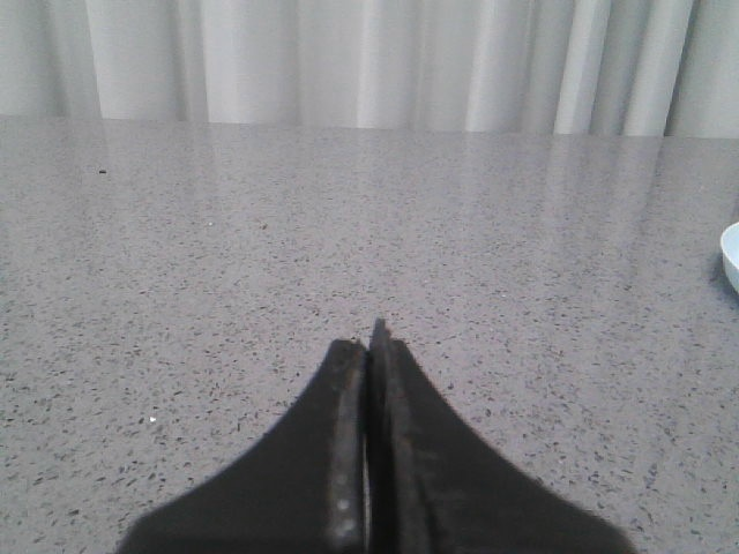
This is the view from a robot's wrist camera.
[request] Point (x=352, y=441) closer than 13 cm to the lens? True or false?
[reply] true
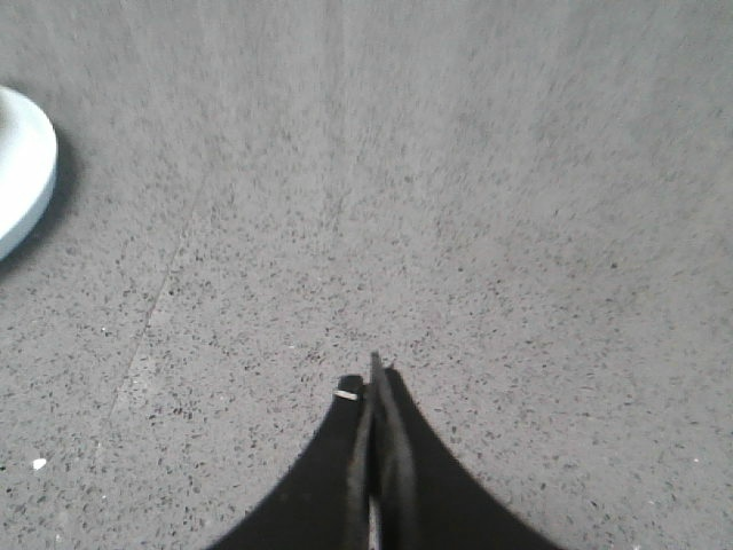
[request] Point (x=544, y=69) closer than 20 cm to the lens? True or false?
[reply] false
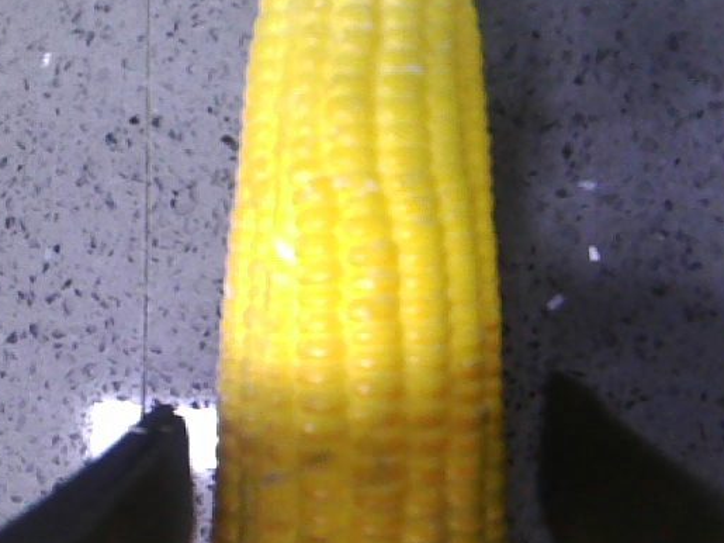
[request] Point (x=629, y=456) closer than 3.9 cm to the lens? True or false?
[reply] false
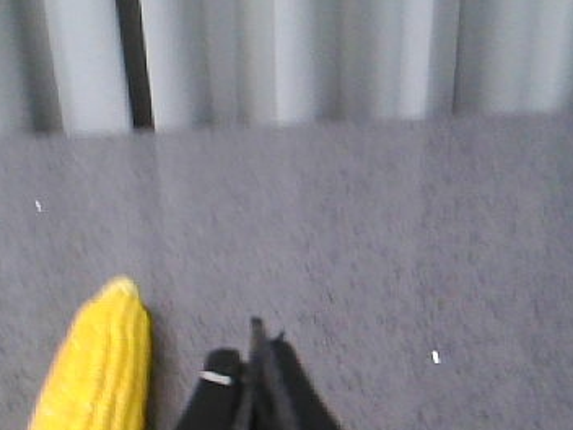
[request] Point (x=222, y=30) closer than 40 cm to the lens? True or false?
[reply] false
